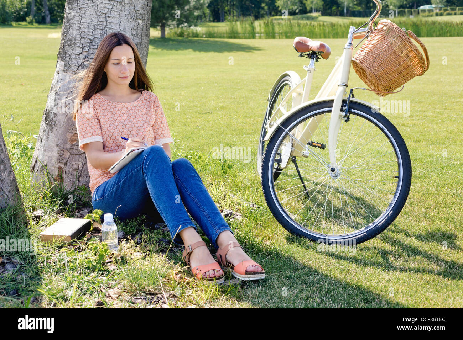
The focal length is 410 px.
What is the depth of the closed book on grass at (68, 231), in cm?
286.7
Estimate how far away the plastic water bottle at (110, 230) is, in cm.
276.8
